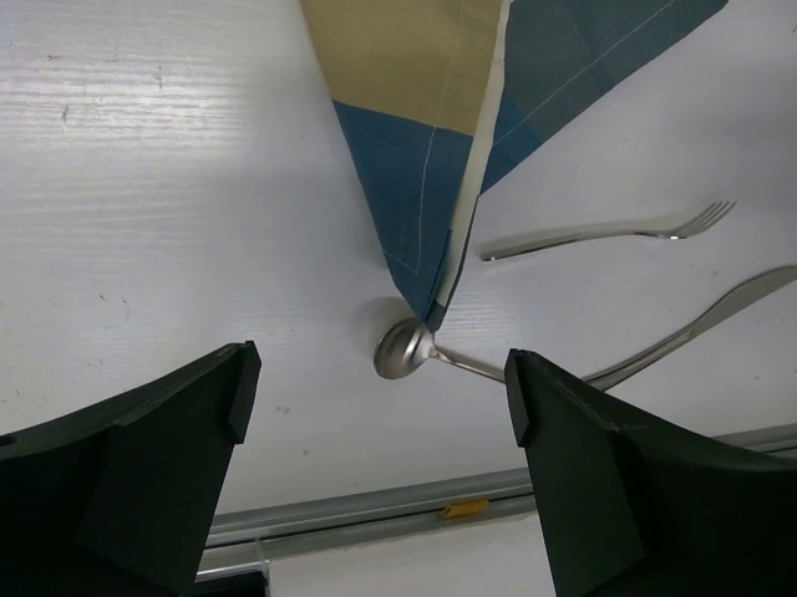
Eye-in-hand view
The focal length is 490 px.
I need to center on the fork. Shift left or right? right
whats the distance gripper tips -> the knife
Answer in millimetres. 402
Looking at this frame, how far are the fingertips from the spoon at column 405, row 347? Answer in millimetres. 173
